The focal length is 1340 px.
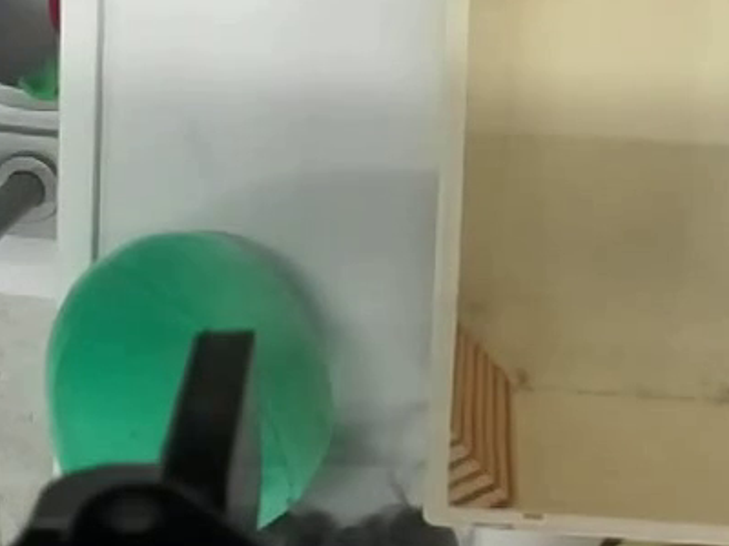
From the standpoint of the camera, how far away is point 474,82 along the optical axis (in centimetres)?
29.3

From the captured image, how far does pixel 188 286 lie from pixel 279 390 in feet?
0.094

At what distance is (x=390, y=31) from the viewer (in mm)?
296

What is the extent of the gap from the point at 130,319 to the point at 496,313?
0.087m

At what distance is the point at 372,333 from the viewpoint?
31.8 centimetres

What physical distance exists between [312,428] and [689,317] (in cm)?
9.1

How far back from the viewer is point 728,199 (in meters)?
0.296

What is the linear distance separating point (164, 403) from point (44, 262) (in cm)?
47.3

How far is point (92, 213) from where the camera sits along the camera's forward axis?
317mm

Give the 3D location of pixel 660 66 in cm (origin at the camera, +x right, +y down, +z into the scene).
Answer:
(6.4, -4.5, 28.8)

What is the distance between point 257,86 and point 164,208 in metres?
0.038

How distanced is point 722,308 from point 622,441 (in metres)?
0.039

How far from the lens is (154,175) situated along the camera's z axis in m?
0.314

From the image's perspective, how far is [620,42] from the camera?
288mm

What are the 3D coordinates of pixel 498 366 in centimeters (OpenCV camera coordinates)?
(3.2, 2.2, 31.5)

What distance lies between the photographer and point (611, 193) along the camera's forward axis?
0.978 ft

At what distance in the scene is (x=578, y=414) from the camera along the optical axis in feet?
1.008

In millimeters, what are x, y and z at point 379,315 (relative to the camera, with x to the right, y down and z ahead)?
(4, 10, 317)
